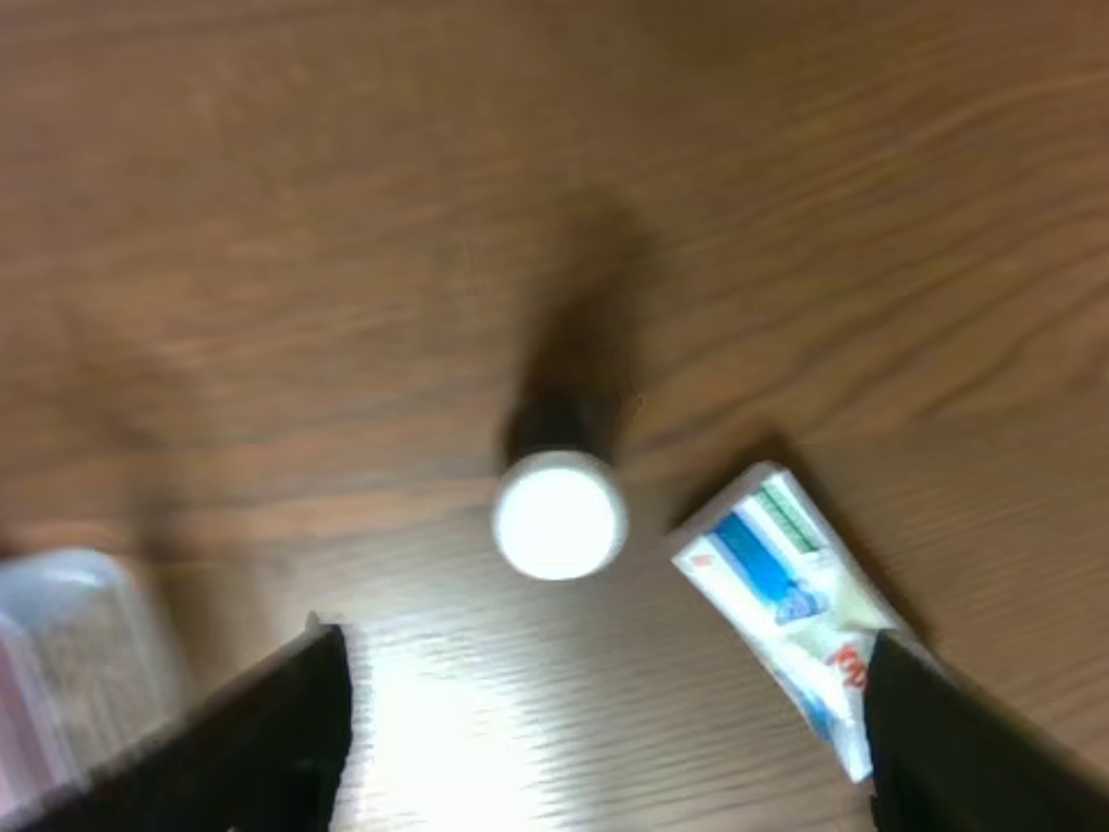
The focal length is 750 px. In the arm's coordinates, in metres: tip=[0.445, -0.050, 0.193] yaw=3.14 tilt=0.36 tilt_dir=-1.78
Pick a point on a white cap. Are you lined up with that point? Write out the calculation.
White cap: at (557, 507)
Going straight down, the gripper lands at: (579, 528)
Offset right in the picture ≈ -0.005 m
Offset up in the picture ≈ 0.005 m
Picture right, in the arm's axes = (cos(yaw), sin(yaw)) = (cos(3.14), sin(3.14)) = (-1.000, 0.002)
Picture up, in the arm's axes = (-sin(yaw), cos(yaw)) = (-0.002, -1.000)
Move = offset right × picture right + offset up × picture up = -0.005 × (-1.000, 0.002) + 0.005 × (-0.002, -1.000) = (0.005, -0.005) m
Goal = tip + move = (0.445, -0.050) + (0.005, -0.005) = (0.450, -0.055) m
Distance to move = √(0.005² + (-0.005)²) = 0.007 m
Lined up (within 0.02 m)? 0.007 < 0.02, so yes
